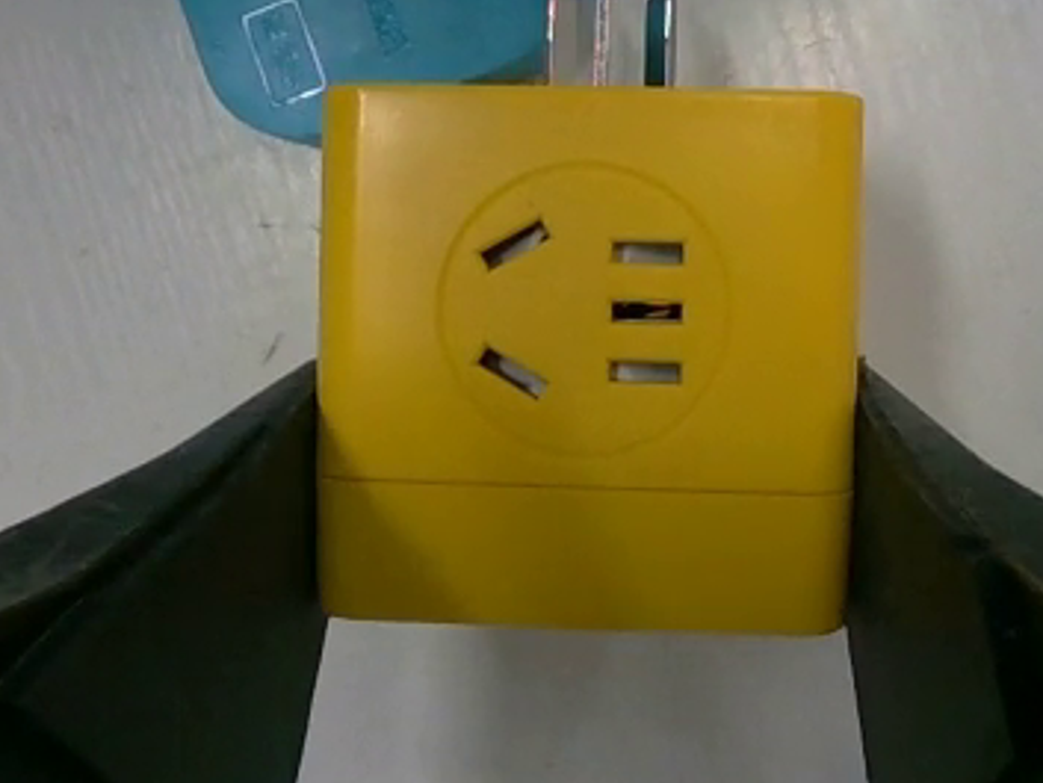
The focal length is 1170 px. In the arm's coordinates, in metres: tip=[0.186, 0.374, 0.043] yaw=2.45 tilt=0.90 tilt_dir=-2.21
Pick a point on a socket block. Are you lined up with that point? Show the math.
Socket block: at (595, 288)
Going straight down, the gripper lands at: (587, 389)
Error right in the image: about 0.003 m
Error up in the image: about 0.013 m
Image right, in the arm's axes = (cos(yaw), sin(yaw)) = (cos(2.45), sin(2.45)) = (-0.770, 0.638)
Image up, in the arm's axes = (-sin(yaw), cos(yaw)) = (-0.638, -0.770)
Move = error right * image right + error up * image up = 0.003 * (-0.770, 0.638) + 0.013 * (-0.638, -0.770) = (-0.011, -0.008) m
Target = tip + move = (0.186, 0.374) + (-0.011, -0.008) = (0.175, 0.366) m
Length of the move = sqrt((-0.011)^2 + (-0.008)^2) = 0.014 m
Lined up (within 0.02 m)? 0.014 < 0.02, so yes
